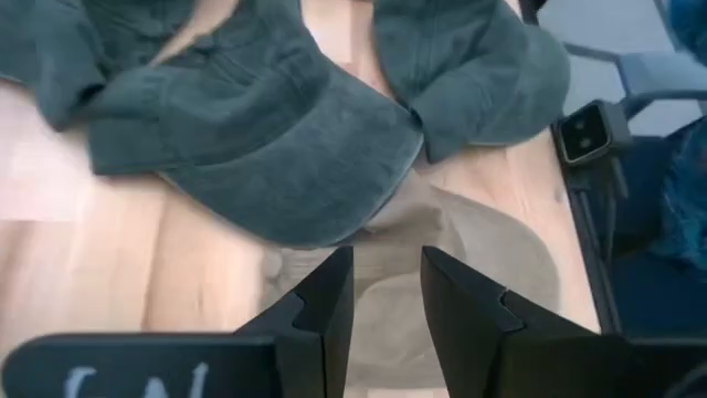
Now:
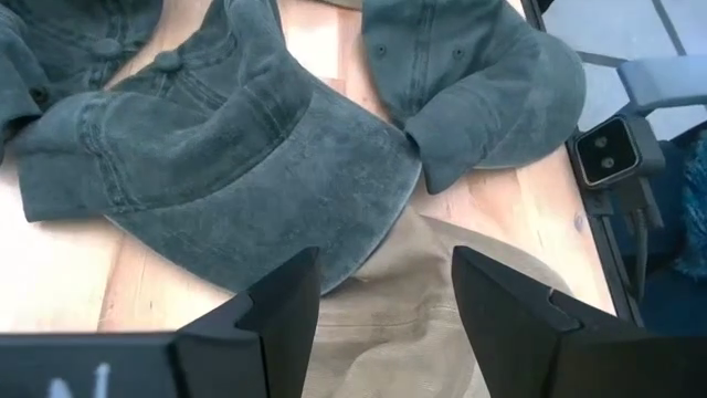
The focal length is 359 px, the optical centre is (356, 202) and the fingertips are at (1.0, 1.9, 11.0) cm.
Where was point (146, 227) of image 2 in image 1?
[192, 180]
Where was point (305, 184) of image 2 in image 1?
[326, 148]
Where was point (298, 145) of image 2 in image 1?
[321, 116]
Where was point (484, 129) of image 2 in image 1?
[478, 110]
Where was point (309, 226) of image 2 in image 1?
[329, 183]
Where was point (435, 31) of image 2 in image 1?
[438, 22]
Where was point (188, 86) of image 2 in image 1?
[222, 65]
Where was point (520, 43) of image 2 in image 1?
[512, 35]
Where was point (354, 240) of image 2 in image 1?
[366, 196]
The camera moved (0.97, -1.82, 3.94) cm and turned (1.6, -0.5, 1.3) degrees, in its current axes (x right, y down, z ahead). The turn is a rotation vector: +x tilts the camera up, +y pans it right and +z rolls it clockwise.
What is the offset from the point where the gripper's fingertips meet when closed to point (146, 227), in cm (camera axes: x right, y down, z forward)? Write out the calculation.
In image 1: (192, 180)
Lens distortion: small
Corrected for the turn = (192, 180) rotated by (-1.6, 0.5, -1.3) degrees = (196, 194)
Parallax in x = 196 − 146 = 50 px
Pixels from centre = 196 − 356 = -160 px
Depth = (focal length × move right − pixels from centre × move ahead) ÷ parallax = (359 × 0.97 − (-160) × 3.94) ÷ 50 = (348.23 − (-630.4)) ÷ 50 = 978.63 ÷ 50 = 19.6 cm
Right of the camera = (x − centre x) × depth ÷ focal length = (146 − 356) × 19.6 ÷ 359 = -11.5 cm
Down from the camera = (y − centre y) × depth ÷ focal length = (227 − 202) × 19.6 ÷ 359 = 1.4 cm
Offset = (right, down, depth) − fingertips = (-11.5, 1.4, 19.6) − (1.0, 1.9, 11.0) = (-12.5, -0.5, 8.6) cm
Between the fingers? no
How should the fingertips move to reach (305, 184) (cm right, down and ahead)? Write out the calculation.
In image 1: (326, 148)
Lens distortion: small
Corrected for the turn = (326, 148) rotated by (-1.6, 0.5, -1.3) degrees = (328, 159)
Parallax in y = 159 − 184 = -25 px
Pixels from centre = 159 − 202 = -43 px
Depth = (focal length × move down − pixels from centre × move ahead) ÷ parallax = (359 × (-1.82) − (-43) × 3.94) ÷ (-25) = (-653.38 − (-169.42)) ÷ (-25) = -483.96 ÷ (-25) = 19.4 cm
Right of the camera = (x − centre x) × depth ÷ focal length = (305 − 356) × 19.4 ÷ 359 = -2.8 cm
Down from the camera = (y − centre y) × depth ÷ focal length = (184 − 202) × 19.4 ÷ 359 = -1.0 cm
Offset = (right, down, depth) − fingertips = (-2.8, -1.0, 19.4) − (1.0, 1.9, 11.0) = (-3.8, -2.9, 8.4) cm
Between the fingers? no
